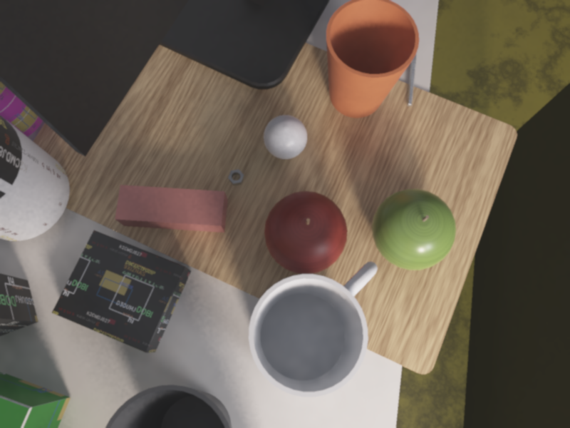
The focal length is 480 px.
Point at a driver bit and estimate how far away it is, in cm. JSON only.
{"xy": [412, 81], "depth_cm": 47.4}
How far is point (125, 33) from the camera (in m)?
0.338
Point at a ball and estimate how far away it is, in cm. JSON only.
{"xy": [285, 137], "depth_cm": 42.2}
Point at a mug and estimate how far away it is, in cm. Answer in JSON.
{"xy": [311, 333], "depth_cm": 41.2}
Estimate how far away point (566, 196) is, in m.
0.843
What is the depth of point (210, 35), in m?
0.480
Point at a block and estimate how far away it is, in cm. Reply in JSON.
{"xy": [172, 208], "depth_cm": 41.8}
